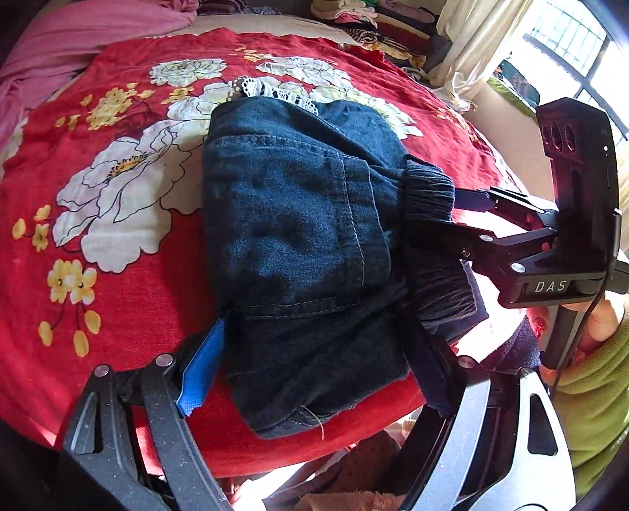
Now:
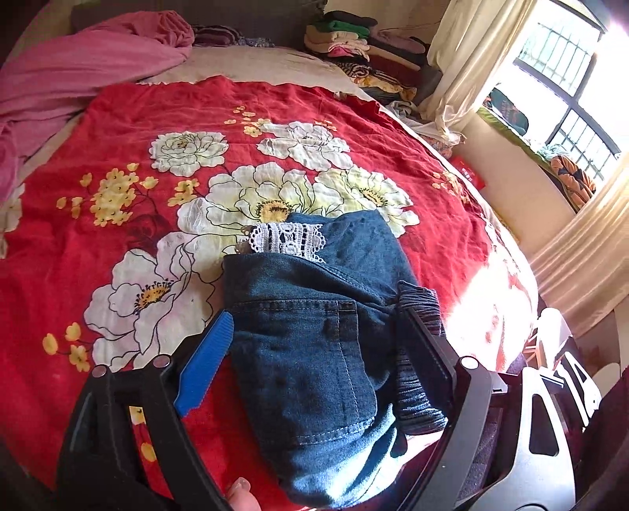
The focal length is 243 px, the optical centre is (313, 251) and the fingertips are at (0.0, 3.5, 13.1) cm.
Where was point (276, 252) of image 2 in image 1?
[270, 97]
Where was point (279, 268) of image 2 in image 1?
[272, 108]
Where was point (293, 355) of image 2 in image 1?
[281, 196]
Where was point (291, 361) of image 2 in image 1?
[278, 202]
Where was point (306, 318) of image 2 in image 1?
[300, 151]
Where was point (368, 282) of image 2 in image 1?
[368, 149]
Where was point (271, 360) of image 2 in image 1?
[252, 198]
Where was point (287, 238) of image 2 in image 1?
[280, 95]
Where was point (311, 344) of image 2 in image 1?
[307, 183]
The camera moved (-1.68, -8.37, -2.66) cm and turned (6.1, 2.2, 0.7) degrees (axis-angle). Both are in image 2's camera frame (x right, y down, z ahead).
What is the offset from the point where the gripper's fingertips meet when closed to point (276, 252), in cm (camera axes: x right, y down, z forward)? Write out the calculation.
Match in image 1: (270, 97)
Lens distortion: too large to triangulate
Estimated depth ≈ 17.2 cm
Right of the camera = (x - centre x) · depth / focal length = (276 - 313) · 17.2 / 243 = -2.6 cm
Down from the camera = (y - centre y) · depth / focal length = (252 - 251) · 17.2 / 243 = 0.1 cm
Offset = (right, down, depth) - fingertips = (-2.6, 0.1, 17.2) - (0.0, 3.5, 13.1) = (-2.6, -3.4, 4.1) cm
Would the fingertips close on that exact spot? no
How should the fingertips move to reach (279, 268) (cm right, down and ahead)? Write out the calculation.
Match in image 1: (272, 108)
Lens distortion: too large to triangulate
Estimated depth ≈ 16.8 cm
Right of the camera = (x - centre x) · depth / focal length = (279 - 313) · 16.8 / 243 = -2.4 cm
Down from the camera = (y - centre y) · depth / focal length = (268 - 251) · 16.8 / 243 = 1.2 cm
Offset = (right, down, depth) - fingertips = (-2.4, 1.2, 16.8) - (0.0, 3.5, 13.1) = (-2.4, -2.3, 3.7) cm
Would the fingertips close on that exact spot? no
